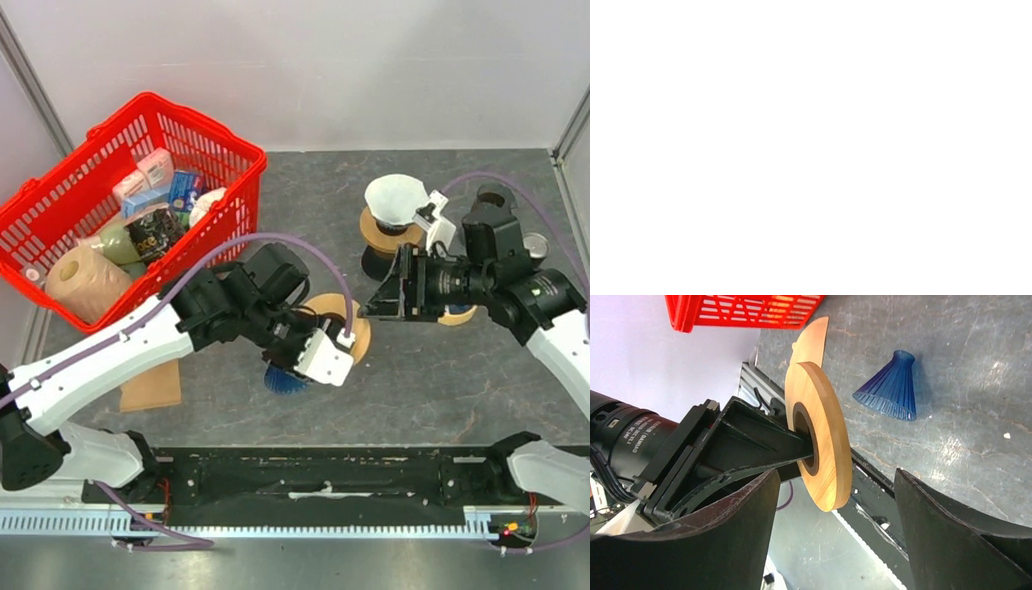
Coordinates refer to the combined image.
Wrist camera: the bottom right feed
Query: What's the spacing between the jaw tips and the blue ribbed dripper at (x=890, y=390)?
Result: 22.3 cm
